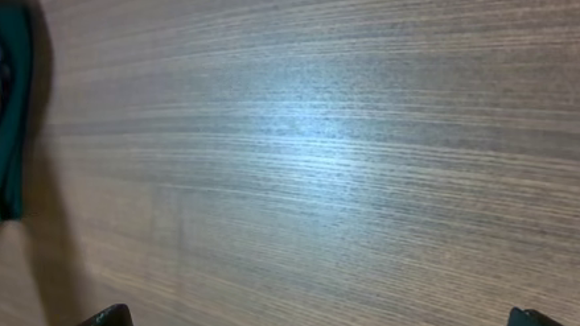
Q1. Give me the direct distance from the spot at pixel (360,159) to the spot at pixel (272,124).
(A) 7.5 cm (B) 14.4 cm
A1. A

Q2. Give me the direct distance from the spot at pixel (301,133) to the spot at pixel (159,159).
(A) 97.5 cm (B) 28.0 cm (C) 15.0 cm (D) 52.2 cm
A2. C

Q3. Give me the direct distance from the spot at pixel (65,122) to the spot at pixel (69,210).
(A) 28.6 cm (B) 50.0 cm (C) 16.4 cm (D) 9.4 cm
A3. D

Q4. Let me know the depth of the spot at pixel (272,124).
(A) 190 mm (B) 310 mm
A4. B

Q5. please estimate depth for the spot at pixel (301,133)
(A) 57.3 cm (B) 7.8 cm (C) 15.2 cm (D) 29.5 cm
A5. D

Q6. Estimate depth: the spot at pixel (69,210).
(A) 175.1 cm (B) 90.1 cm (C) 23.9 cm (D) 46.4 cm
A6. D

